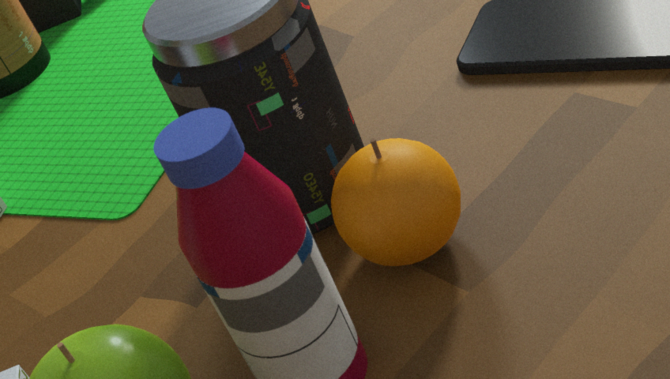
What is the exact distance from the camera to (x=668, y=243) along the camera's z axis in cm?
43.0

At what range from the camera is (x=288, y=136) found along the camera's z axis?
1.528ft

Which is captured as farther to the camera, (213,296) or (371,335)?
(371,335)

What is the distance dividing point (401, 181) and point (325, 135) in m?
0.059

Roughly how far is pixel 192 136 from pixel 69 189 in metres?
0.286

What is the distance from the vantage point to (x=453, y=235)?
0.476 meters

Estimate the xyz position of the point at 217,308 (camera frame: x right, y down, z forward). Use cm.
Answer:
(-4.6, 4.7, 38.9)

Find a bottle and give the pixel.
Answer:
(256,255)

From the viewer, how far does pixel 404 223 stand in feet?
1.428

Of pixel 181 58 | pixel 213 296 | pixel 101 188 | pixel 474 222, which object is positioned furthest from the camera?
pixel 101 188

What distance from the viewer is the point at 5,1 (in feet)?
2.353

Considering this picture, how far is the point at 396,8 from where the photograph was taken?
2.156 feet

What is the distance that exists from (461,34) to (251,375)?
0.875 ft

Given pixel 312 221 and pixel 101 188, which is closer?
pixel 312 221

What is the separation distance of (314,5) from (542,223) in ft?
0.975

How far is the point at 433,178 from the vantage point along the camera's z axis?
440 millimetres

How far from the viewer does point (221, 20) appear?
0.439 meters

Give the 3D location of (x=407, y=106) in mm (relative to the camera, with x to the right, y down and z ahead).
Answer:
(42, -48, 569)
